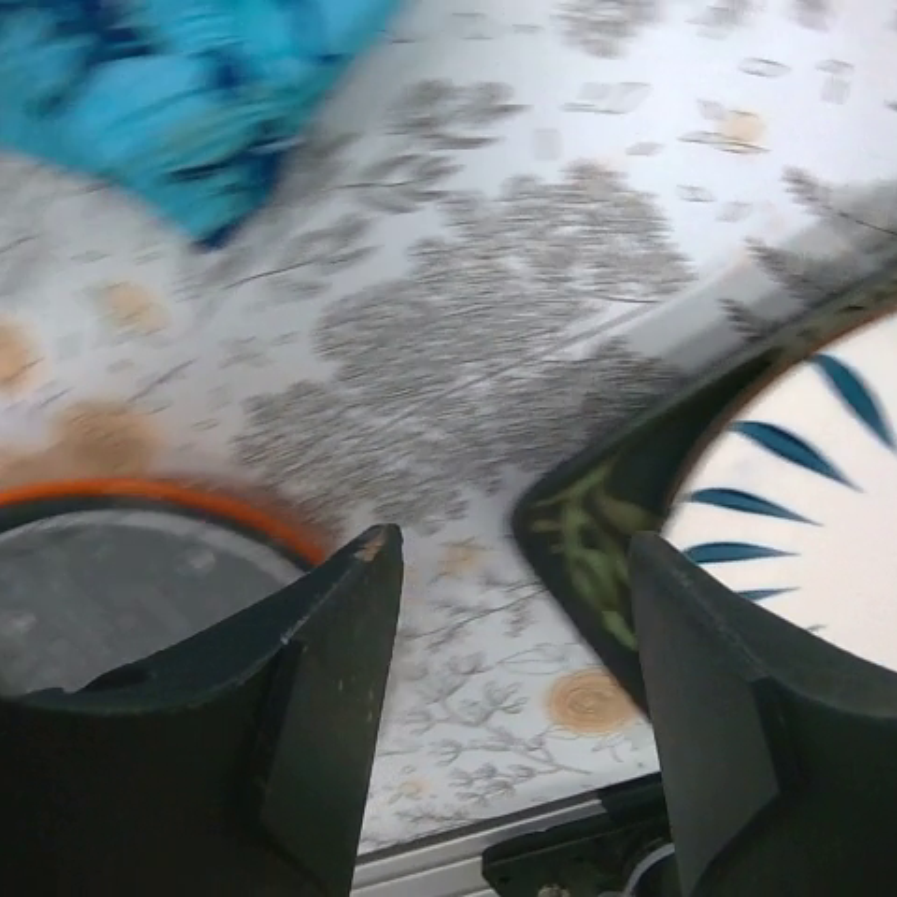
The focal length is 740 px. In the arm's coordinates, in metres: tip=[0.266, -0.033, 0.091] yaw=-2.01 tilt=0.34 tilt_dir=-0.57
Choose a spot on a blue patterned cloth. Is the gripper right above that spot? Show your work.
Blue patterned cloth: pixel (180, 101)
Spot straight below the gripper: (504, 372)
Offset right in the picture ~ -0.067 m
Offset up in the picture ~ 0.078 m
Picture right, in the arm's axes = (cos(yaw), sin(yaw)) = (cos(-2.01), sin(-2.01)) = (-0.425, -0.905)
Picture up, in the arm's axes = (-sin(yaw), cos(yaw)) = (0.905, -0.425)
Move = offset right * picture right + offset up * picture up = -0.067 * (-0.425, -0.905) + 0.078 * (0.905, -0.425) = (0.099, 0.027) m
New position = tip + move = (0.266, -0.033) + (0.099, 0.027) = (0.365, -0.006) m
Distance to move = sqrt(0.099**2 + 0.027**2) = 0.103 m
Lined up (within 0.02 m)? 0.103 >= 0.02, so no
